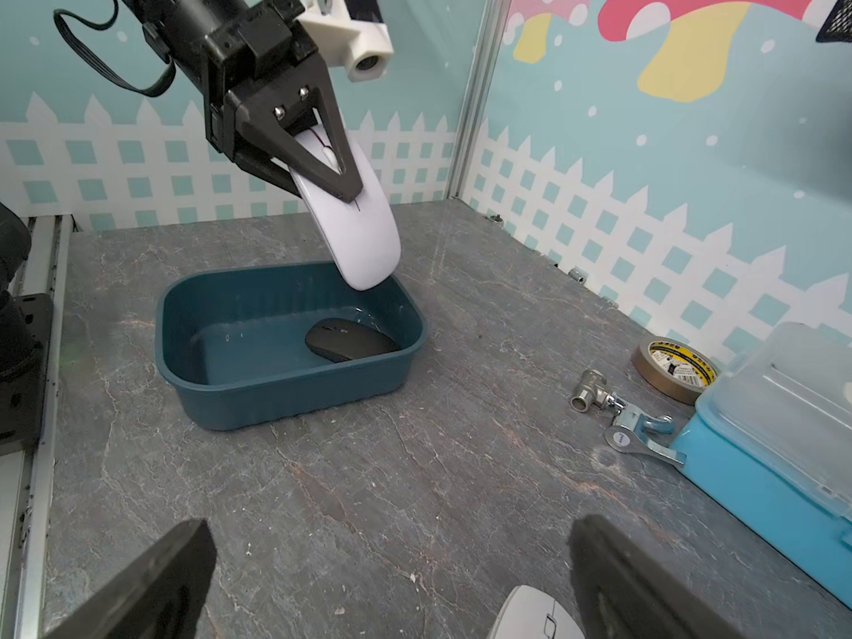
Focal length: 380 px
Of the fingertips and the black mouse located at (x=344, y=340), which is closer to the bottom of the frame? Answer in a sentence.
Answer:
The fingertips are closer to the bottom edge than the black mouse located at (x=344, y=340).
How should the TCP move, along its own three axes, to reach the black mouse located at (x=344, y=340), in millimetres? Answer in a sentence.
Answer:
The gripper should go 55 mm left, 108 mm down and 308 mm forward.
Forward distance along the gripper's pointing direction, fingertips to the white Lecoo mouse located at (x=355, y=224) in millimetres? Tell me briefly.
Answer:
Approx. 207 mm.
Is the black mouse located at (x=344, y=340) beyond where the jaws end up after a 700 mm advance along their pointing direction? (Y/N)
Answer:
N
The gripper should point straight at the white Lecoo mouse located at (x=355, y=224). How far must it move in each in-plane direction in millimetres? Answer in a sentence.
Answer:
Correction is 27 mm left and 31 mm up.
